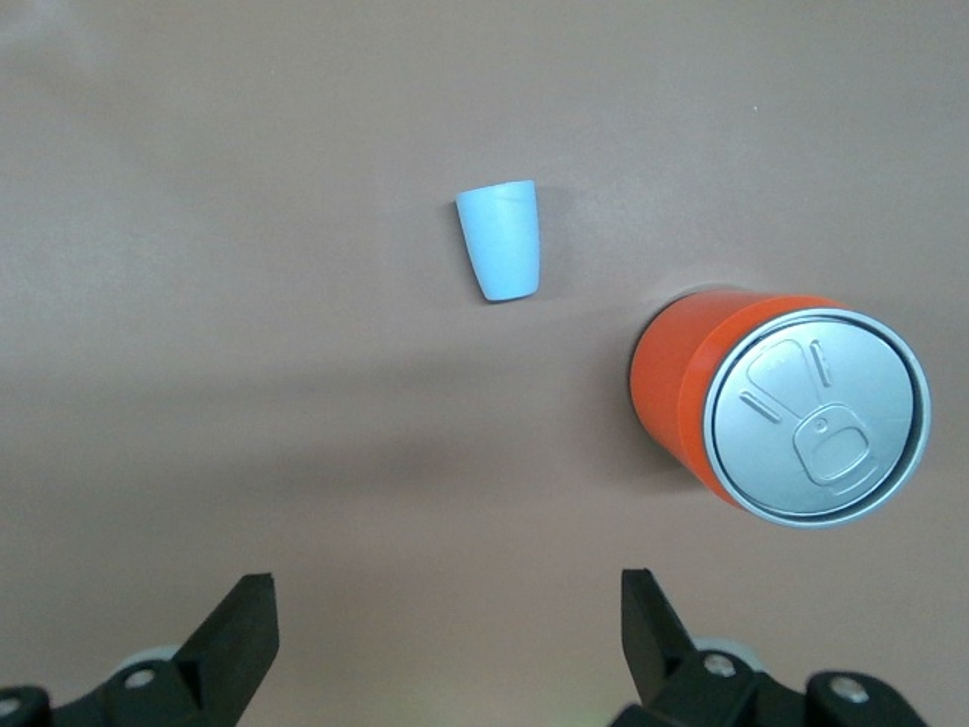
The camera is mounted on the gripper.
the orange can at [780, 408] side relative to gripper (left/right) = Right
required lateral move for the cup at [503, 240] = Right
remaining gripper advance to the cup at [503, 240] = 0.399 m
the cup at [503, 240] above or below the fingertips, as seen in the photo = Above
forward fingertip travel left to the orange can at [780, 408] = 0.259 m
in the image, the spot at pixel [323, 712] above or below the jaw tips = Below
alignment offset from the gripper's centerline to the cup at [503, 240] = Right 0.029 m; up 0.131 m
